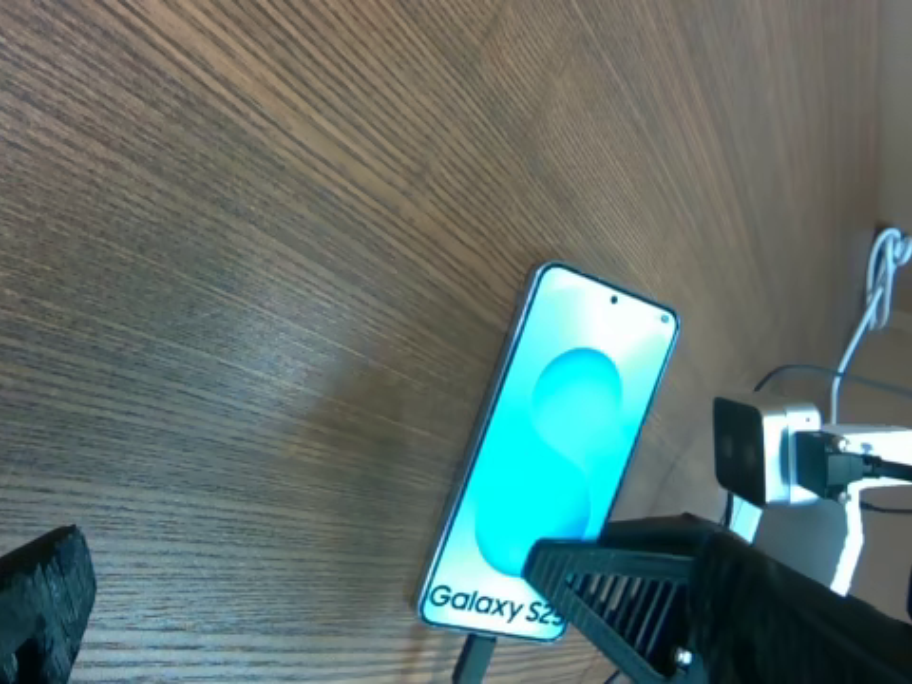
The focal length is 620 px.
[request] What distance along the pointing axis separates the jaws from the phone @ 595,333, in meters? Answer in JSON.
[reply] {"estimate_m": 0.152}
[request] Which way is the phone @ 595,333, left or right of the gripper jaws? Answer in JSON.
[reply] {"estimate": "right"}
